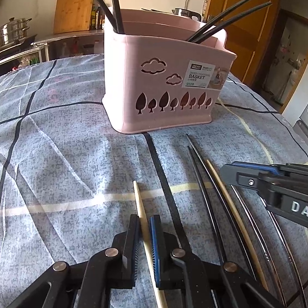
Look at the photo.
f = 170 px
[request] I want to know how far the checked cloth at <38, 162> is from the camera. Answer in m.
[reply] 0.139 meters from the camera.
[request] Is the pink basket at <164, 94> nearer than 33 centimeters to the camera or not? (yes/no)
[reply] yes
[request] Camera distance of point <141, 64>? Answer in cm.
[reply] Point <141, 64> sits about 13.9 centimeters away.
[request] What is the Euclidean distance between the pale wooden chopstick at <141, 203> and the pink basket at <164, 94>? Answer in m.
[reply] I'd say 0.117 meters.
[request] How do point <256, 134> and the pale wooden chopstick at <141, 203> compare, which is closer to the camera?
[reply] The pale wooden chopstick at <141, 203>, I think.
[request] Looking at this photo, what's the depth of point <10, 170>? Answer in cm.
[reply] That's 12.6 centimeters.
